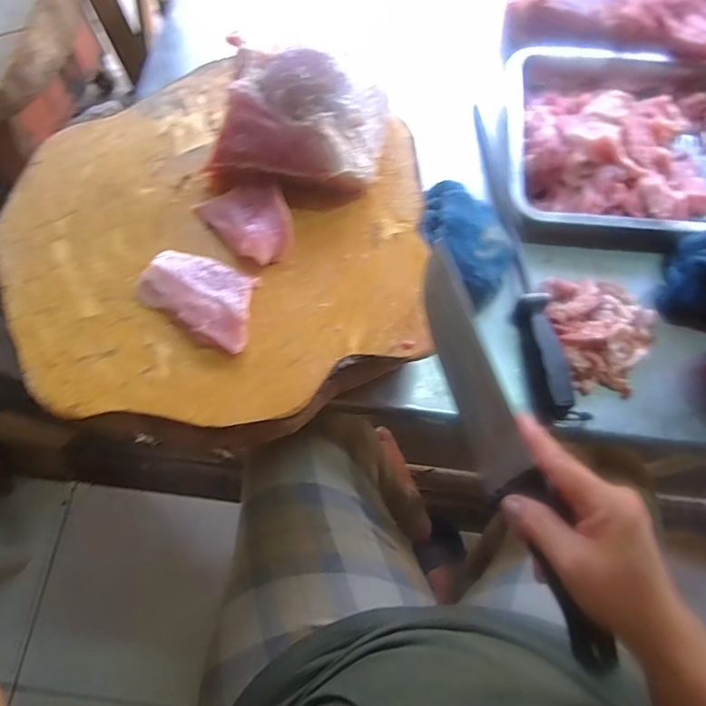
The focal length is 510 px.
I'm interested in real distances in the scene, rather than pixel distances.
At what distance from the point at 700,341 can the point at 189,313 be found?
0.533 metres

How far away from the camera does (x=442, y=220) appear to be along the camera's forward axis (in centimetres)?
56.2

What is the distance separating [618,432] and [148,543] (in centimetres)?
98.0

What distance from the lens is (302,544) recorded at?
493 mm

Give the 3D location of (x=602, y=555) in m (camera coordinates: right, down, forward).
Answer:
(0.152, 0.124, 0.309)

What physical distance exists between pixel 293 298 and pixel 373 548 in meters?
0.264

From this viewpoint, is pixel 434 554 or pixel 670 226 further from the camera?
pixel 434 554

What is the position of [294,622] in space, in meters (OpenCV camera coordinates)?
(-0.053, 0.243, 0.456)

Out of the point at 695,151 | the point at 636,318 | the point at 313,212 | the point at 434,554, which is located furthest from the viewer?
the point at 434,554

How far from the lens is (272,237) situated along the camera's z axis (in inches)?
17.76

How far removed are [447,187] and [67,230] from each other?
1.319 ft

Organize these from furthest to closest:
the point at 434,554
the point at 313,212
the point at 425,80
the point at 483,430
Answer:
the point at 434,554, the point at 425,80, the point at 313,212, the point at 483,430

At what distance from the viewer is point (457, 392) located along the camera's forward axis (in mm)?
396

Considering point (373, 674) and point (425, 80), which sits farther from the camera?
point (425, 80)

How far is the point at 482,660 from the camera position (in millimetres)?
401

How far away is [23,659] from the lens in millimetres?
993

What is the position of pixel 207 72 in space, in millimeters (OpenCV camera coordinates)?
(-158, -305, 548)

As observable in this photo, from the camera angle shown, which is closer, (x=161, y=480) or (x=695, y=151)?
(x=695, y=151)

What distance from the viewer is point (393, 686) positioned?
380mm

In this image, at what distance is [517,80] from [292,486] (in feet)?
1.833

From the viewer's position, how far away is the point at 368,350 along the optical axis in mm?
439

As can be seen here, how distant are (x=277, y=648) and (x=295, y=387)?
23.0 centimetres

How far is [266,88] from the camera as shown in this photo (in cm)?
44.5
